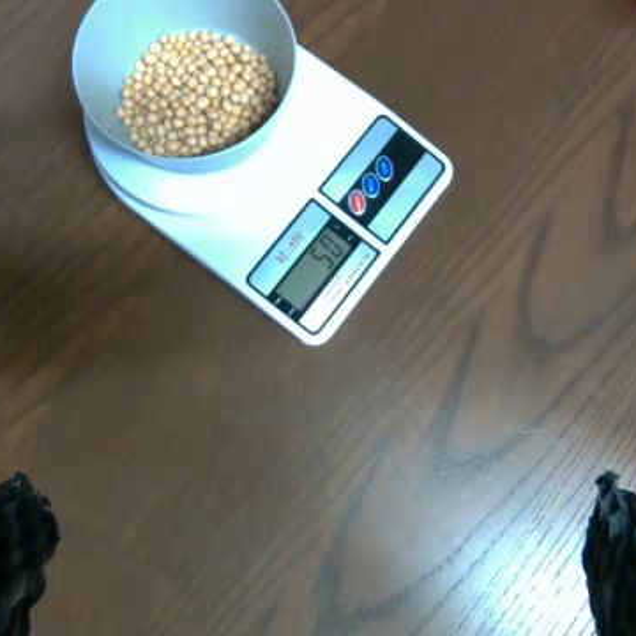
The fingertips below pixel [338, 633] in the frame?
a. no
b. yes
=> a.
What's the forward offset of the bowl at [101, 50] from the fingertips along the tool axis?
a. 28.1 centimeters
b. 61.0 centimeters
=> a.
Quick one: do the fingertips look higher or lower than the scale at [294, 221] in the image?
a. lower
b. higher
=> a.
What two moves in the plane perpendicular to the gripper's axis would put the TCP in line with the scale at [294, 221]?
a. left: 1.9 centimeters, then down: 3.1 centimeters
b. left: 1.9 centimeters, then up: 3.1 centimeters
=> a.
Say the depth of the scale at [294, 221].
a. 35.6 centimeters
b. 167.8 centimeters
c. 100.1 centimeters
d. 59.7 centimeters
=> a.
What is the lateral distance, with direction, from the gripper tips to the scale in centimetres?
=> left: 1.9 centimeters
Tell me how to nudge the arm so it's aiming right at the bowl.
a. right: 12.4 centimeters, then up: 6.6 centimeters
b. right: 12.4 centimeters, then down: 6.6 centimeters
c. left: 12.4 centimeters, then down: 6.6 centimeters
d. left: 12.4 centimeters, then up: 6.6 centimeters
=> d.
